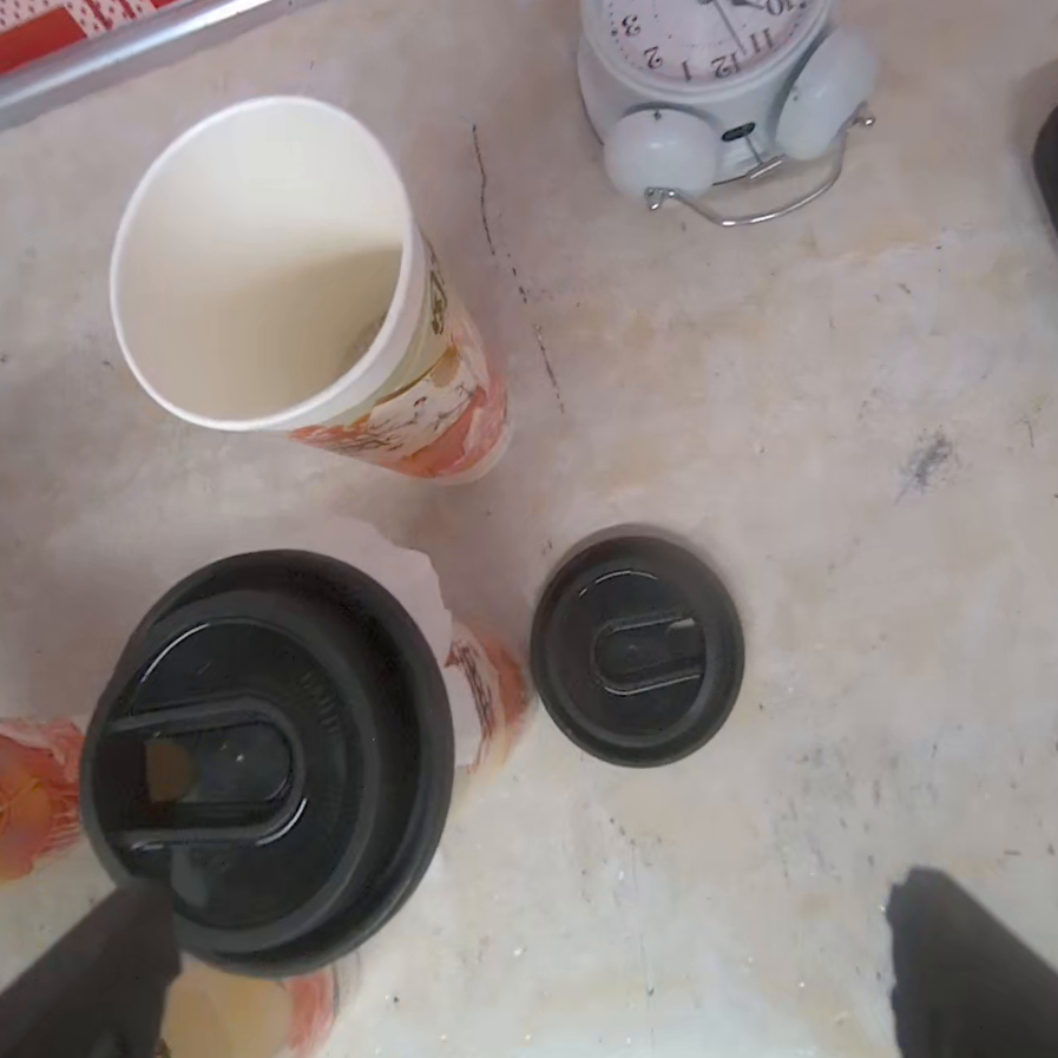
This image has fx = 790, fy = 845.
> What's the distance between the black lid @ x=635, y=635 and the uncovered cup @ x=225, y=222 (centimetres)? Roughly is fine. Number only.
21
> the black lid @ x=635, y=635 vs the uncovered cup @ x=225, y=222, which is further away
black lid
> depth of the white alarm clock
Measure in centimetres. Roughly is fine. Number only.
33
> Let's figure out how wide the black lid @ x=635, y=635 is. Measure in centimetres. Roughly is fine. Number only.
9
